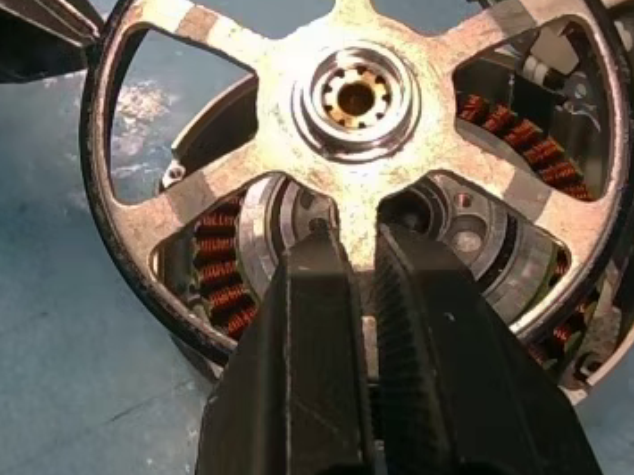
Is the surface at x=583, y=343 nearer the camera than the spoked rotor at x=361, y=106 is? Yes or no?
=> no
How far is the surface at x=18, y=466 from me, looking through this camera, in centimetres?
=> 14.5 centimetres
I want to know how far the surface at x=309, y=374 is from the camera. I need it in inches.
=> 2.7 inches
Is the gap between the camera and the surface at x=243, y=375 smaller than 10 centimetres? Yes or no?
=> yes
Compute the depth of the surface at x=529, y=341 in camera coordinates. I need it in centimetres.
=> 9.8 centimetres
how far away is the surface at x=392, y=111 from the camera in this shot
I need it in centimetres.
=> 10.0 centimetres
